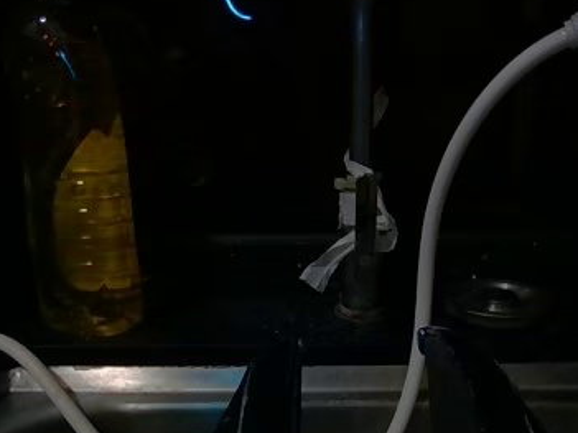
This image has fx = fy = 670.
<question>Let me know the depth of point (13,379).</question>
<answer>48.5 centimeters</answer>
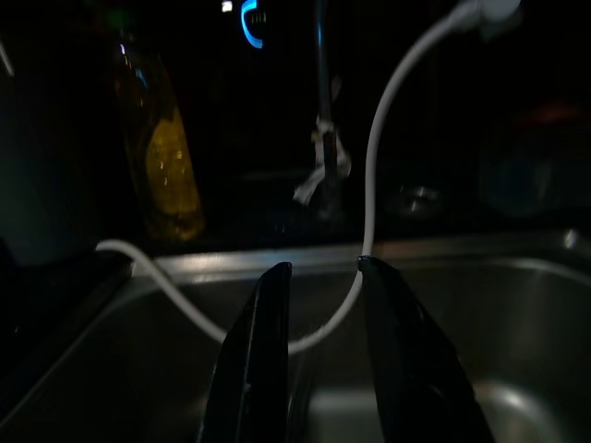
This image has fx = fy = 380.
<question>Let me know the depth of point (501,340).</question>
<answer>42.0 centimeters</answer>
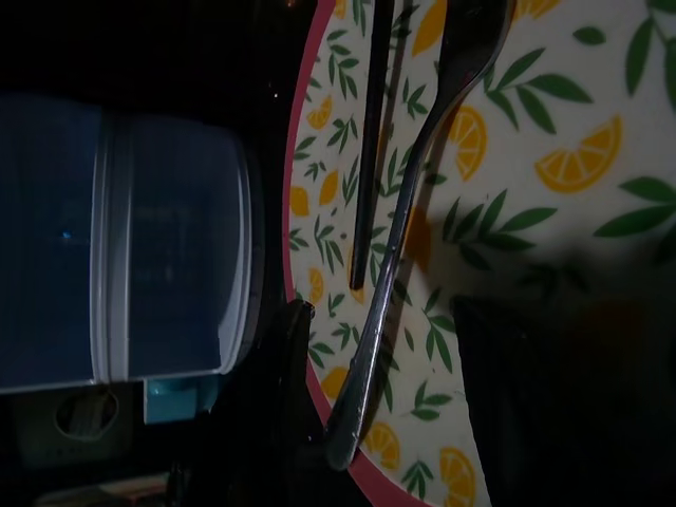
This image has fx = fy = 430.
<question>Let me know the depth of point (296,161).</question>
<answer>22.4 centimeters</answer>
